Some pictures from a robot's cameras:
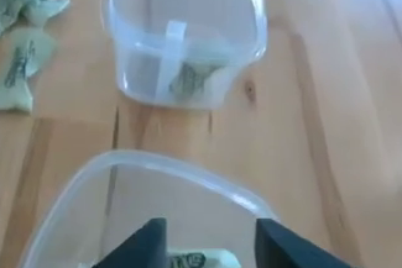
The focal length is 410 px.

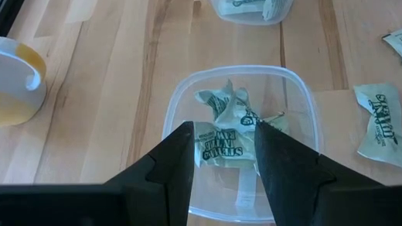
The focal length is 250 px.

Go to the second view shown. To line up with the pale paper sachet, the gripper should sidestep right.
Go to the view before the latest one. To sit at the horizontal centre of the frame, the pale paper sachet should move right.
